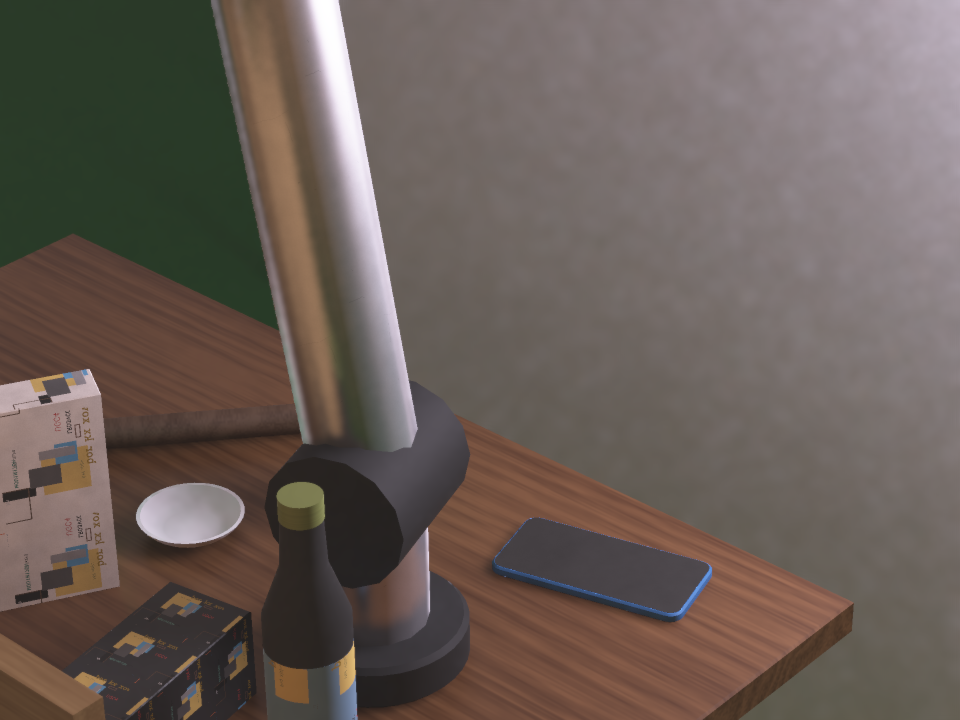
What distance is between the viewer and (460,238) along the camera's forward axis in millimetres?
2617

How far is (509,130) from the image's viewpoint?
8.231 feet

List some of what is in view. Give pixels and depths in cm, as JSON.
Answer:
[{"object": "phone", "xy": [603, 569], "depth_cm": 201.9}]

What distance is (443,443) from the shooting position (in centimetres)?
186.4

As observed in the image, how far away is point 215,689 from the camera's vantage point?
185.7 cm

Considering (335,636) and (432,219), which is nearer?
(335,636)

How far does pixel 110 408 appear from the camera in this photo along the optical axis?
2238 mm

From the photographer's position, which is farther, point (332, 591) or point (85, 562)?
point (85, 562)

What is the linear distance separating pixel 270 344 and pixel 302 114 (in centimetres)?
64.2

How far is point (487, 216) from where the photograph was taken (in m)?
2.577

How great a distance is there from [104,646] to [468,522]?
36.0 cm

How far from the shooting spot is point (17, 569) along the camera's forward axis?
1981 mm

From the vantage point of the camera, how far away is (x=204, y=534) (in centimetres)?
207.2

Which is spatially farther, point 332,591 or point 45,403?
point 45,403

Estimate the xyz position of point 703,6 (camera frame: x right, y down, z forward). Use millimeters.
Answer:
(190, -301, 2284)

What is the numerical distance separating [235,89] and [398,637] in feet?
1.393

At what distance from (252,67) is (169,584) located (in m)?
0.408

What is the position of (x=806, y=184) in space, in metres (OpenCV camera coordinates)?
(0.278, -0.149, 2.285)
